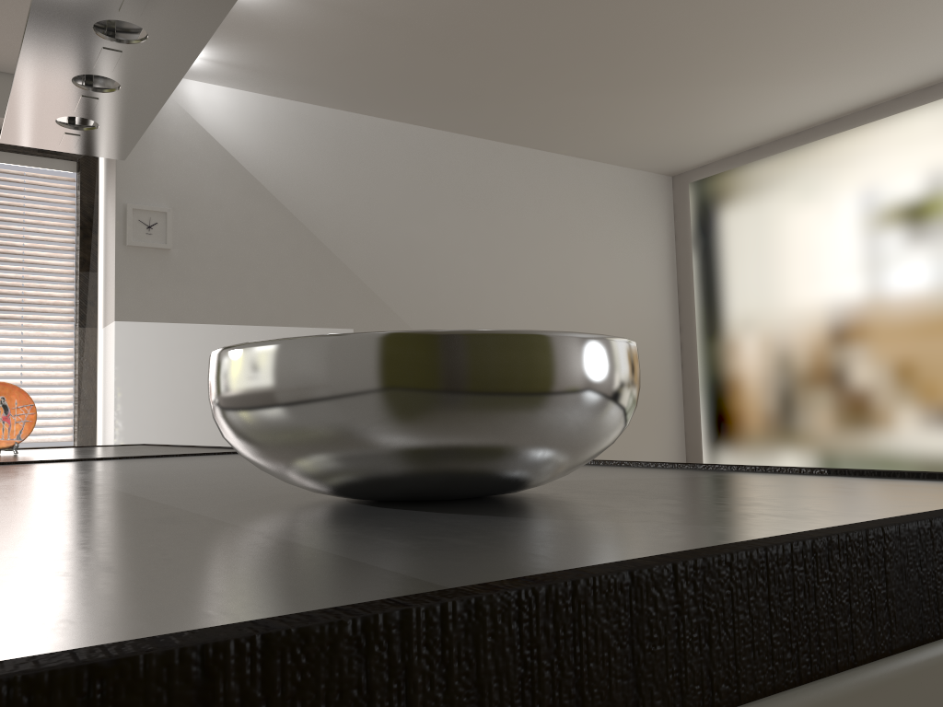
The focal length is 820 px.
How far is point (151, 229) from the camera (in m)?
3.507
